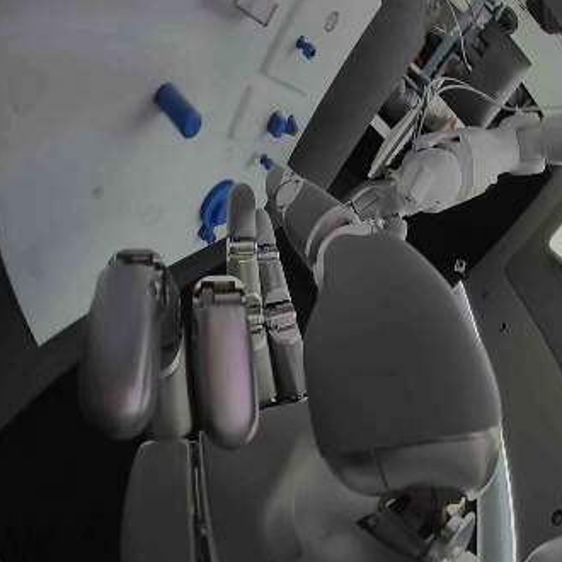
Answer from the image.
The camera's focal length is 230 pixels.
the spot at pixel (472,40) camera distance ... 77 centimeters
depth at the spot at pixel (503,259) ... 180 centimeters
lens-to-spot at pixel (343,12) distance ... 19 centimeters
